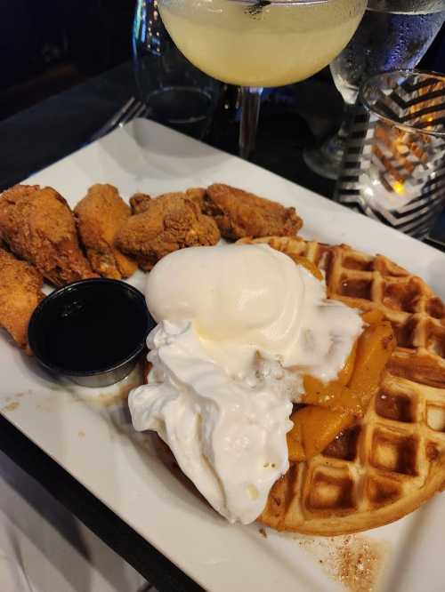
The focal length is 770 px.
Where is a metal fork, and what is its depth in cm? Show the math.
Location: (121, 117)
Edges: (90, 140), (141, 102)
Span in the image = √((141 - 90)² + (140 - 102)²) = 64 px
True span ≈ 4.8 cm
Distance from the camera = focal length · true span / span in the image = 770 · 4.8 / 64 = 57.8 cm
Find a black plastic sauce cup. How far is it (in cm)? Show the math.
Location: (91, 331)
Edges: (30, 346), (150, 316)
Span in the image = √((150 - 30)² + (346 - 316)²) = 124 px
True span ≈ 6.3 cm
Distance from the camera = focal length · true span / span in the image = 770 · 6.3 / 124 = 39.1 cm
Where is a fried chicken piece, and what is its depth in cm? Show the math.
Location: (165, 229)
Edges: (117, 244), (211, 218)
Span in the image = √((211 - 117)² + (244 - 218)²) = 98 px
True span ≈ 5.5 cm
Distance from the camera = focal length · true span / span in the image = 770 · 5.5 / 98 = 43.2 cm
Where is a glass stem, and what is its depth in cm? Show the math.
Location: (249, 119)
Edges: (246, 158), (252, 86)
Span in the image = √((252 - 246)² + (158 - 86)²) = 72 px
True span ≈ 4.7 cm
Distance from the camera = focal length · true span / span in the image = 770 · 4.7 / 72 = 50.3 cm
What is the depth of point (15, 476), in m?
0.38
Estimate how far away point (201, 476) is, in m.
0.33
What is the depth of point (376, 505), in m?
0.34
